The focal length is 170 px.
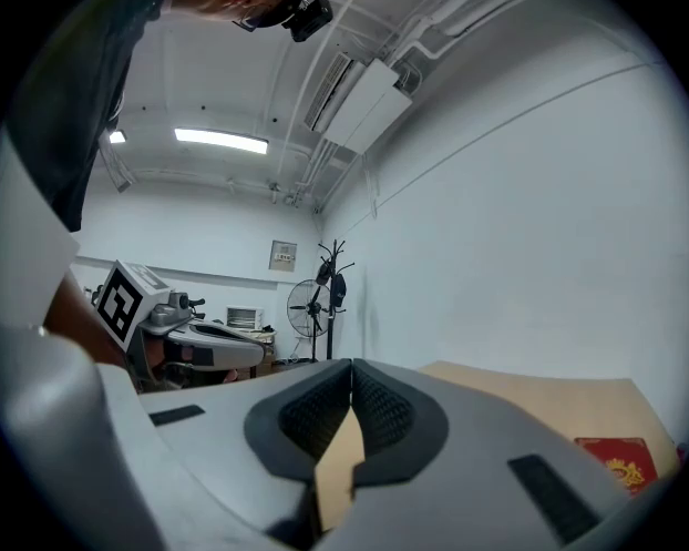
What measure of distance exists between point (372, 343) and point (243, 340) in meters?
1.48

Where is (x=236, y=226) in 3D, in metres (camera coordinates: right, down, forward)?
(-1.881, -0.847, 2.582)

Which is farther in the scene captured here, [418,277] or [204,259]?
[204,259]

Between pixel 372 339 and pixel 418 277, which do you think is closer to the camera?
pixel 418 277

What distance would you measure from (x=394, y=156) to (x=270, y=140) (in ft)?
5.50

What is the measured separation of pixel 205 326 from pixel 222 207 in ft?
10.81

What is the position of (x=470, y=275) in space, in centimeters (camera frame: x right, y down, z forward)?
(68.6, -0.1, 77.8)

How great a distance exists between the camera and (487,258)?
0.69 m

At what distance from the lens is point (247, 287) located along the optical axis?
8.634 ft

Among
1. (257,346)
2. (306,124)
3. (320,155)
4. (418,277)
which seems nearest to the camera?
(257,346)

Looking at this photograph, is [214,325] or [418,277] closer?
[214,325]

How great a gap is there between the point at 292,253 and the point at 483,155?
294.8cm

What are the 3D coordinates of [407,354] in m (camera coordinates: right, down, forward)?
(0.454, 0.576, 1.104)

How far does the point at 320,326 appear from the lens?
2182 mm

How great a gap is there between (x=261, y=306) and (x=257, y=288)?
1.034 ft

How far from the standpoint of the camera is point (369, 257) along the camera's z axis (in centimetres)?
170.3

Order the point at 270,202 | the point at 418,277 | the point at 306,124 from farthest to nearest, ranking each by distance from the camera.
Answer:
the point at 270,202
the point at 306,124
the point at 418,277

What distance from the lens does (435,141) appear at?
1.02 m

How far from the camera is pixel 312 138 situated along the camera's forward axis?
6.215 ft

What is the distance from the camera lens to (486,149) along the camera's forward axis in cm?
66.4

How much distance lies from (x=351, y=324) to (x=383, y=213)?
1248 millimetres

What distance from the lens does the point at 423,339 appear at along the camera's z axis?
1.00 m

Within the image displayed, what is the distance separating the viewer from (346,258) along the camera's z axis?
2.19 metres
